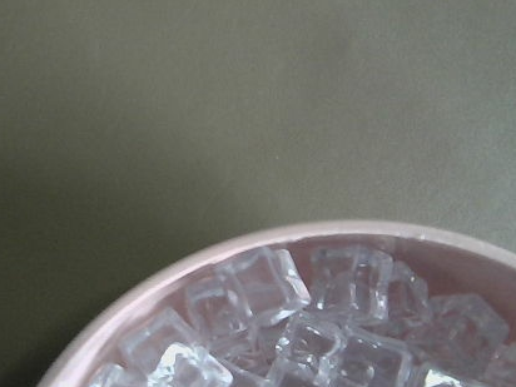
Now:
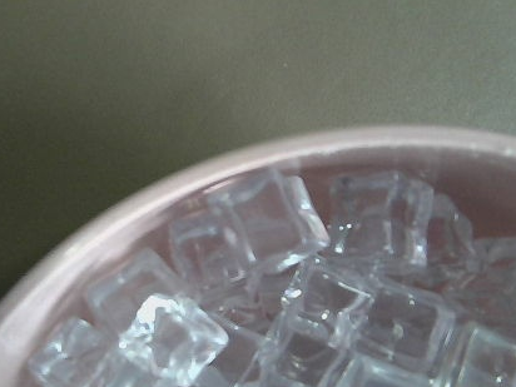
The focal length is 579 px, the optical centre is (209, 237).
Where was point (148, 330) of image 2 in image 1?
[169, 371]
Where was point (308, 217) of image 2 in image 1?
[293, 281]
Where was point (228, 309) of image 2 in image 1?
[234, 356]
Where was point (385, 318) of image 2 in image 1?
[357, 361]
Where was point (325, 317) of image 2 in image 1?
[309, 360]
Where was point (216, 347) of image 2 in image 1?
[223, 385]
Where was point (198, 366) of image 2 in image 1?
out of view
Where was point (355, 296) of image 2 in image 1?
[332, 343]
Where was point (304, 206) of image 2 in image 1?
[290, 272]
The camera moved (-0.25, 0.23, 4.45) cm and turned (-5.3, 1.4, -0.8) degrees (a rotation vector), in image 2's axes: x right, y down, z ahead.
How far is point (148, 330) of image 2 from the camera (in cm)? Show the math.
In image 1: (169, 371)
Lens distortion: small
Corrected for the turn = (169, 371) rotated by (5.3, -1.4, 0.8) degrees = (154, 315)
Disparity in y = 315 - 330 = -15 px
Pixels from centre = 315 - 237 = 78 px
Depth = (focal length · move down - pixels from centre · move ahead) / disparity = (579 · 0.23 - 78 · 4.45) / (-15) = (133.17 - 347.1) / (-15) = -213.93 / (-15) = 14.3 cm
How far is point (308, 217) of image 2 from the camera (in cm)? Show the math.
In image 1: (293, 281)
Lens distortion: small
Corrected for the turn = (293, 281) rotated by (5.3, -1.4, 0.8) degrees = (278, 228)
Disparity in x = 278 - 308 = -30 px
Pixels from centre = 278 - 209 = 69 px
Depth = (focal length · move right - pixels from centre · move ahead) / disparity = (579 · (-0.25) - 69 · 4.45) / (-30) = (-144.75 - 307.05) / (-30) = -451.8 / (-30) = 15.1 cm
